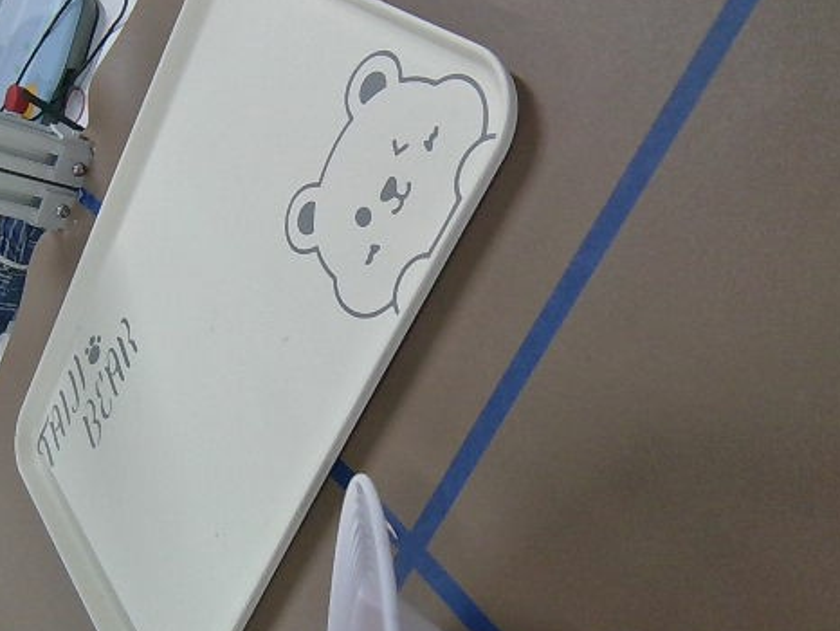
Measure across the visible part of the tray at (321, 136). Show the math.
Physical size ~ 37.8 cm
Edge pixels: (95, 627), (378, 2)
Size in the image = sqrt((378 - 95)**2 + (627 - 2)**2) = 686 px
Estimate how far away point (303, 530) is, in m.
0.392
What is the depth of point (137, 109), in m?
0.543
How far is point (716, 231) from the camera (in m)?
0.273
